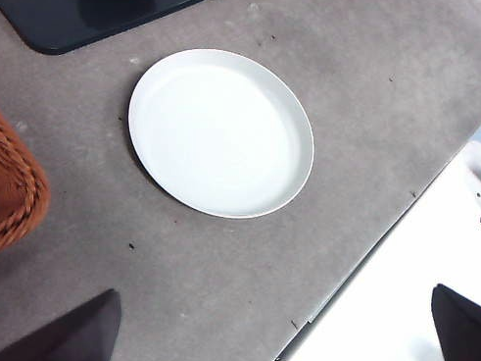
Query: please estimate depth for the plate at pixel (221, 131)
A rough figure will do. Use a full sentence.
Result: From the lens, the plate at pixel (221, 131) is about 45 centimetres away.
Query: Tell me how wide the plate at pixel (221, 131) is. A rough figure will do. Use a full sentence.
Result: The true width of the plate at pixel (221, 131) is 19 centimetres.
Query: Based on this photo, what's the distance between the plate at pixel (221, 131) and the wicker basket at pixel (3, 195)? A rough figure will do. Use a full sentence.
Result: A straight line from the plate at pixel (221, 131) to the wicker basket at pixel (3, 195) would be 20 centimetres long.
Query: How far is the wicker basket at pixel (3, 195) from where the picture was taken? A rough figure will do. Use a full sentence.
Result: The distance from the camera to the wicker basket at pixel (3, 195) is 32 centimetres.
